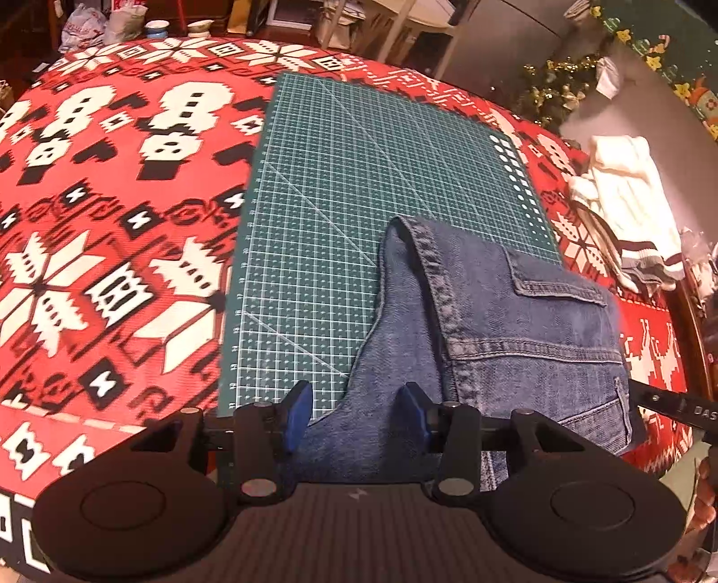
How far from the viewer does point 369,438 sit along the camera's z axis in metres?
0.147

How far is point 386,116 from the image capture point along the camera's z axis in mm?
299

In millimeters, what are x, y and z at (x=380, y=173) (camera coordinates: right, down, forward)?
(18, -114, 258)

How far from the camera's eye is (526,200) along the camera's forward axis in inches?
12.52

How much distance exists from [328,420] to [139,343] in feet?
0.365

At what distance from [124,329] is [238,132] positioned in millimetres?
179

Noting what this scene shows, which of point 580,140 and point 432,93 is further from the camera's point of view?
point 580,140

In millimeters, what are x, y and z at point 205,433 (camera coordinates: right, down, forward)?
(-43, 34, 81)

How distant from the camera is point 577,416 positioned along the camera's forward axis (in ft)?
0.623

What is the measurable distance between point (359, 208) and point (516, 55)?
5.837 ft

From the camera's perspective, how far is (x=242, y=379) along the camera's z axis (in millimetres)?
165

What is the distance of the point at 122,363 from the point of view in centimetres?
14.6

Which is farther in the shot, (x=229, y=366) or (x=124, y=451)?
(x=229, y=366)

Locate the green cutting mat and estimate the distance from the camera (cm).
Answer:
(359, 189), 24.4 cm

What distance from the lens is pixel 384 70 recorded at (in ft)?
1.156

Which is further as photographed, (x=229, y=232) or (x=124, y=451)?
(x=229, y=232)

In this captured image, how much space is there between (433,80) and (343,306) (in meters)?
0.388

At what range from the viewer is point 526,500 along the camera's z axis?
0.164ft
